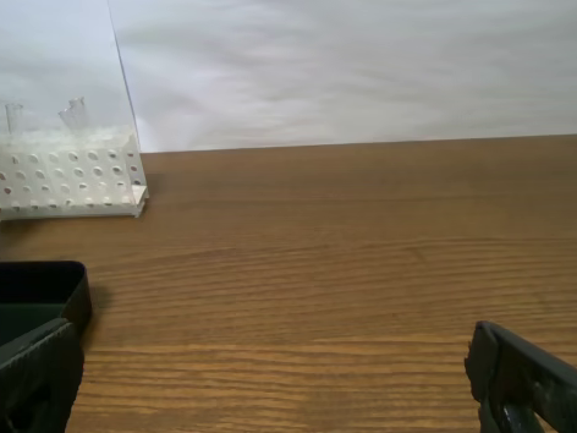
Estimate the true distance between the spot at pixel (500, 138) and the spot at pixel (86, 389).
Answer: Approx. 63.1 centimetres.
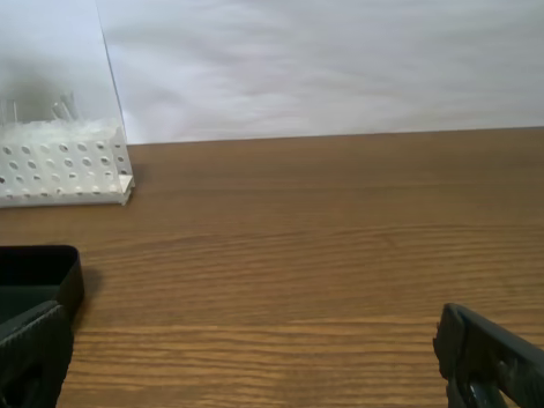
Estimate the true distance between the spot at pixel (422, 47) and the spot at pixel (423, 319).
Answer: Approx. 42.0 centimetres.
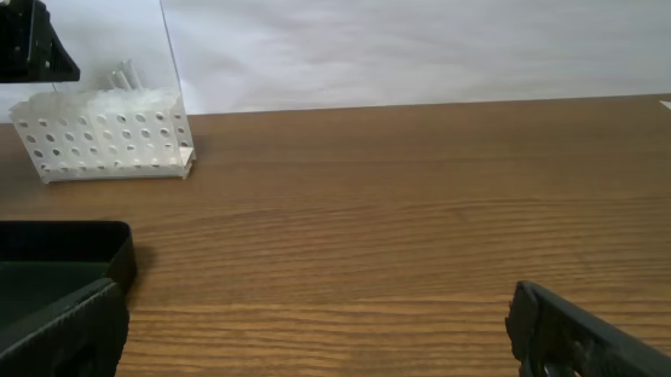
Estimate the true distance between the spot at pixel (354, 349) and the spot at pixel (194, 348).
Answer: Approx. 11.3 centimetres.
